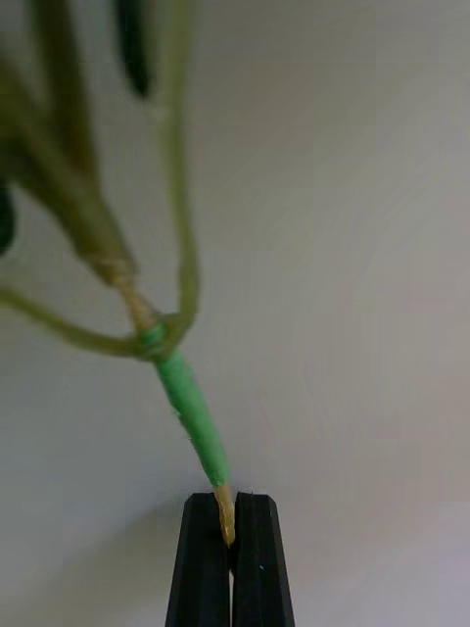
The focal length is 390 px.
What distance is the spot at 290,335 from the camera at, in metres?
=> It's roughly 0.086 m from the lens.
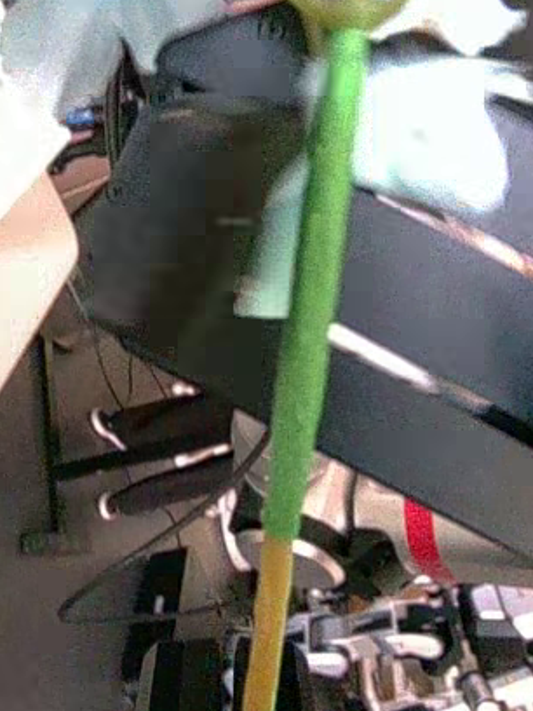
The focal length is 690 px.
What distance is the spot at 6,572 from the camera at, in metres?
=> It's roughly 1.850 m from the lens.
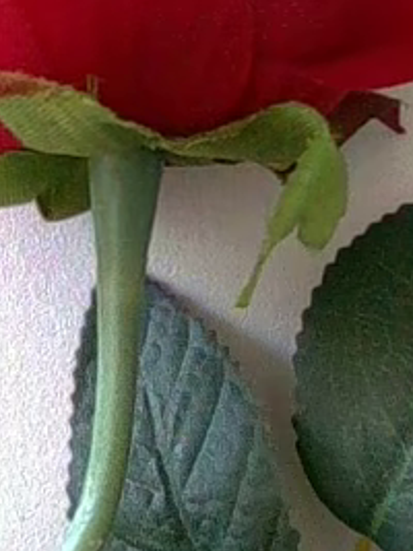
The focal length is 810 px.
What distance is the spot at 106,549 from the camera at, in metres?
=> It's roughly 0.106 m from the lens.
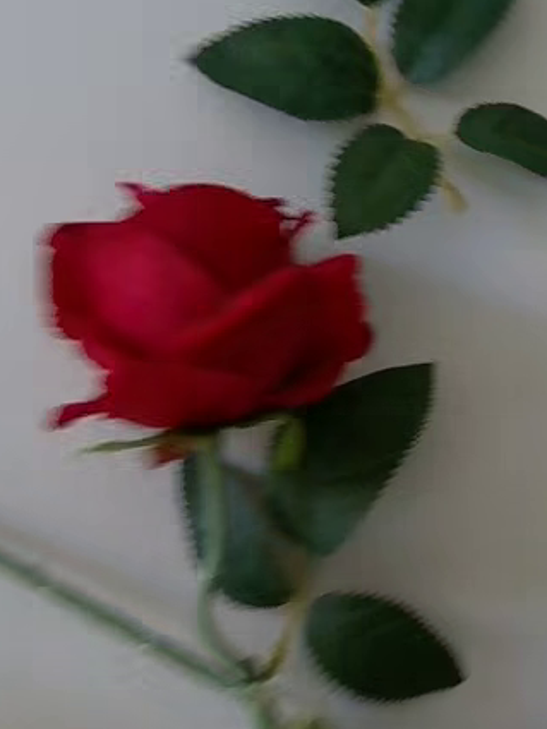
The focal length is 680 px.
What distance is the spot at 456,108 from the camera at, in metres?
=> It's roughly 0.220 m from the lens.
